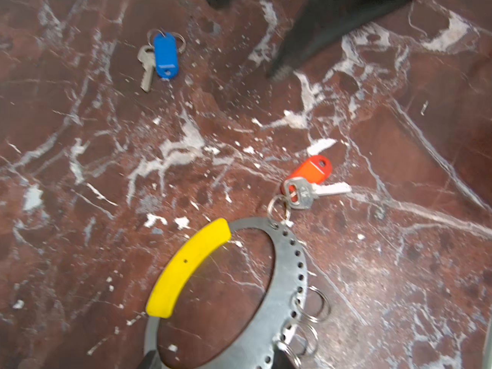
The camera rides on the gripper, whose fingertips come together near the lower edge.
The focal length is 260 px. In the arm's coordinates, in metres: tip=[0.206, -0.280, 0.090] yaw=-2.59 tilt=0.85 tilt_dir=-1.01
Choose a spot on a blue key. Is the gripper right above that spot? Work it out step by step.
Blue key: pixel (164, 55)
Spot straight below the gripper: (215, 351)
Gap right in the picture ≈ -0.047 m
Gap up in the picture ≈ 0.243 m
Picture right, in the arm's axes = (cos(yaw), sin(yaw)) = (cos(-2.59), sin(-2.59)) = (-0.852, -0.524)
Picture up, in the arm's axes = (-sin(yaw), cos(yaw)) = (0.524, -0.852)
Move = gap right × picture right + gap up × picture up = -0.047 × (-0.852, -0.524) + 0.243 × (0.524, -0.852) = (0.167, -0.182) m
Target = tip + move = (0.206, -0.280) + (0.167, -0.182) = (0.373, -0.462) m
Length of the move = √(0.167² + (-0.182)²) = 0.247 m
Lined up (within 0.02 m)? 0.247 ≥ 0.02, so no
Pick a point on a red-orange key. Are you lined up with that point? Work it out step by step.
Red-orange key: pixel (309, 175)
Spot straight below the gripper: (215, 351)
Gap right in the picture ≈ 0.077 m
Gap up in the picture ≈ 0.120 m
Picture right, in the arm's axes = (cos(yaw), sin(yaw)) = (cos(-2.59), sin(-2.59)) = (-0.852, -0.524)
Picture up, in the arm's axes = (-sin(yaw), cos(yaw)) = (0.524, -0.852)
Move = gap right × picture right + gap up × picture up = 0.077 × (-0.852, -0.524) + 0.120 × (0.524, -0.852) = (-0.003, -0.143) m
Target = tip + move = (0.206, -0.280) + (-0.003, -0.143) = (0.203, -0.423) m
Length of the move = √((-0.003)² + (-0.143)²) = 0.143 m
Lined up (within 0.02 m)? 0.143 ≥ 0.02, so no
